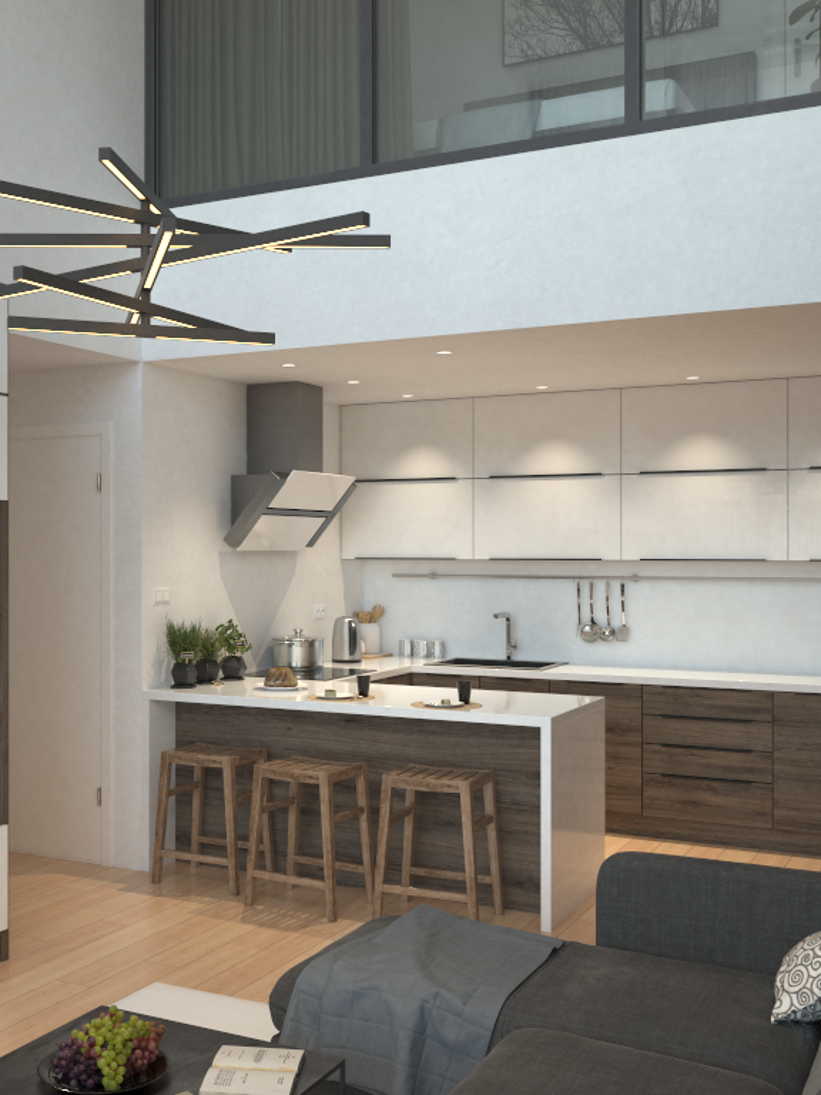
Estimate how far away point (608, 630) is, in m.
7.24
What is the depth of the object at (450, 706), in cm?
539.3
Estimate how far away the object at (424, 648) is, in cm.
778.9
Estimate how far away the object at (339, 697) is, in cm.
567.2
